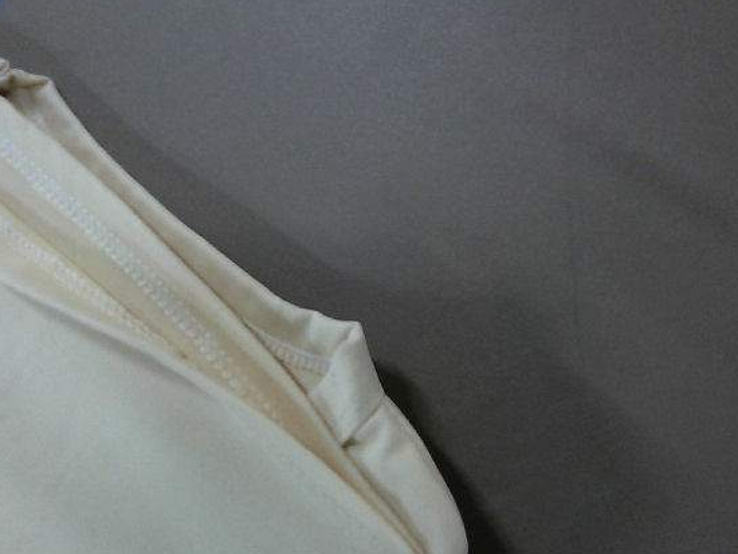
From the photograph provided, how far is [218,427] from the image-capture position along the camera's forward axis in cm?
18.6

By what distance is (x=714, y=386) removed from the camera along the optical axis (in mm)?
161

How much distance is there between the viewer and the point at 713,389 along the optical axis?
0.530 ft

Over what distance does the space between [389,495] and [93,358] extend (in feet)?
0.342

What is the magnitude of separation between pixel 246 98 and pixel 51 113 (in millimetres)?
76

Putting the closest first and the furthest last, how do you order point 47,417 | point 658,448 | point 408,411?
1. point 658,448
2. point 408,411
3. point 47,417

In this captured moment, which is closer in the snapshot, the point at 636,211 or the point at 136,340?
the point at 636,211

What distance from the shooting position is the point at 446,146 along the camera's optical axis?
0.603 feet

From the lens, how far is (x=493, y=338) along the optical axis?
178 millimetres

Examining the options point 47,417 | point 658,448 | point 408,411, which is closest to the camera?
point 658,448

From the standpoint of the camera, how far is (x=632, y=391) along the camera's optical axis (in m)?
0.167

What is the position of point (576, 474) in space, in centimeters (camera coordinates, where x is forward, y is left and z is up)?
(17.1, -5.8, -5.5)

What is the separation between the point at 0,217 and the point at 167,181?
57 mm

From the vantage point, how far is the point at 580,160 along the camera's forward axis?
173 millimetres

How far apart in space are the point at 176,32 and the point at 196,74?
1.7cm

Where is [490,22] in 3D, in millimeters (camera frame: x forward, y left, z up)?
(181, -35, 74)

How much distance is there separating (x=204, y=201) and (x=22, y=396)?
9.0cm

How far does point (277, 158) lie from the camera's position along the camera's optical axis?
0.655 feet

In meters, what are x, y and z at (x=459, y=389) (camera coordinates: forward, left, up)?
(0.181, -0.027, -0.033)

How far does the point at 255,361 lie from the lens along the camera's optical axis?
188 millimetres

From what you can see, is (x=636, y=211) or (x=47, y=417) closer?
(x=636, y=211)

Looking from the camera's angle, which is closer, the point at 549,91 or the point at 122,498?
the point at 549,91

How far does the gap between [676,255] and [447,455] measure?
0.085 metres
